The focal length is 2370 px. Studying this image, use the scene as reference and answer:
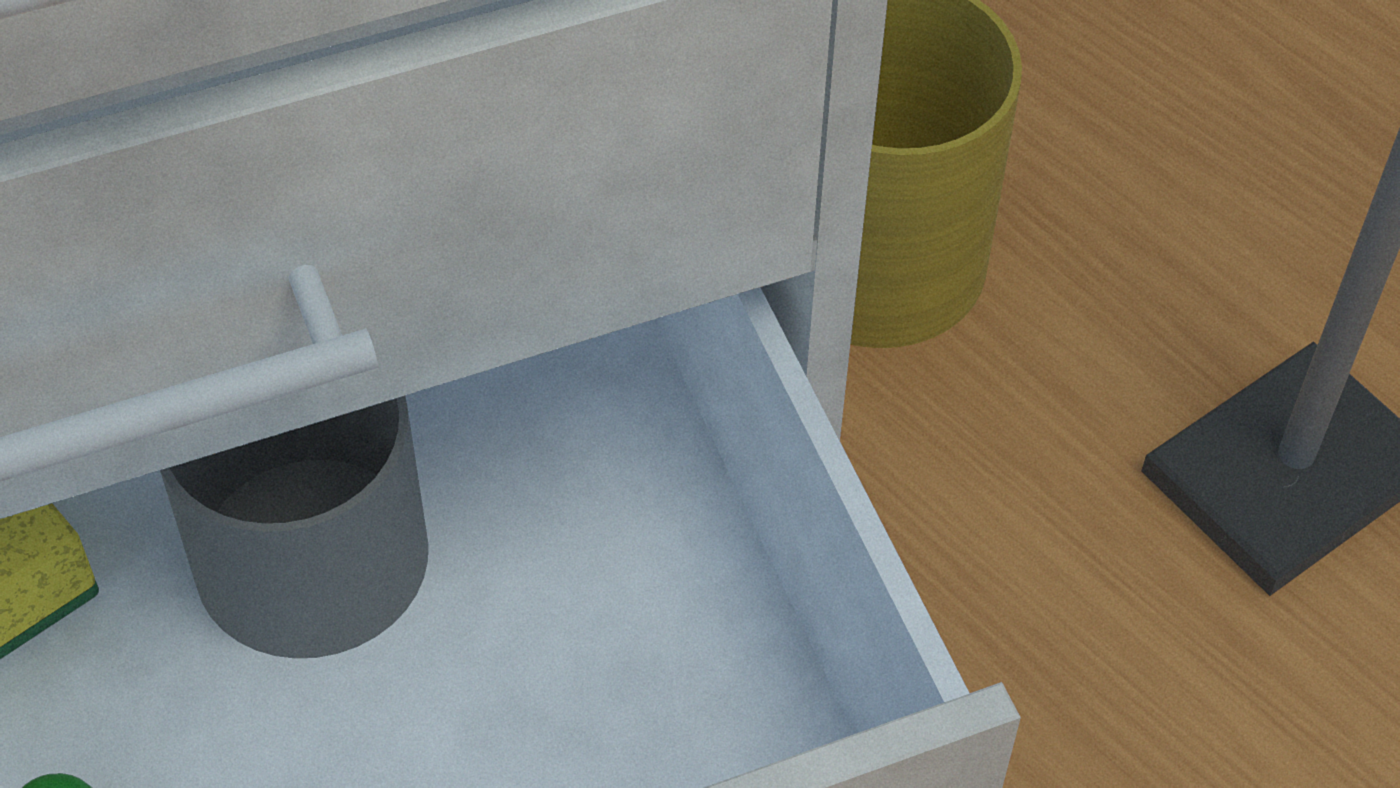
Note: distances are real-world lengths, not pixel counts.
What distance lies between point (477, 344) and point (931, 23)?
11.06 inches

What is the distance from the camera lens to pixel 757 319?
0.770m

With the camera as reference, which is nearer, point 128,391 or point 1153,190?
point 128,391

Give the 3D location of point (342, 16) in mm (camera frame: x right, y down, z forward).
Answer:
(-86, -90, 568)

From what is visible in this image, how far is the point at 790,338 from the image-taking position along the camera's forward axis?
797 millimetres

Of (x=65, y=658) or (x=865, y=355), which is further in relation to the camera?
(x=865, y=355)

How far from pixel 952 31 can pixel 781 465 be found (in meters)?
0.200

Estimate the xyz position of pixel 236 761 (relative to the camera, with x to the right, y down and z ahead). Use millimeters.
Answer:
(-155, 123, 794)

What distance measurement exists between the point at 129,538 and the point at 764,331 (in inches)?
9.73

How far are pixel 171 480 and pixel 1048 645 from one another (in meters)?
0.311

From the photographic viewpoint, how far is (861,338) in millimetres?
916

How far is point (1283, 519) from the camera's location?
859 millimetres

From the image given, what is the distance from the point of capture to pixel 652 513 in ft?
2.799

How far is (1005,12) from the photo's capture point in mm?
1025

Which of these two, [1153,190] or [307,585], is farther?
[1153,190]

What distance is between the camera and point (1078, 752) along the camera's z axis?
32.29 inches

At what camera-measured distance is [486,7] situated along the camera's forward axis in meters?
0.786
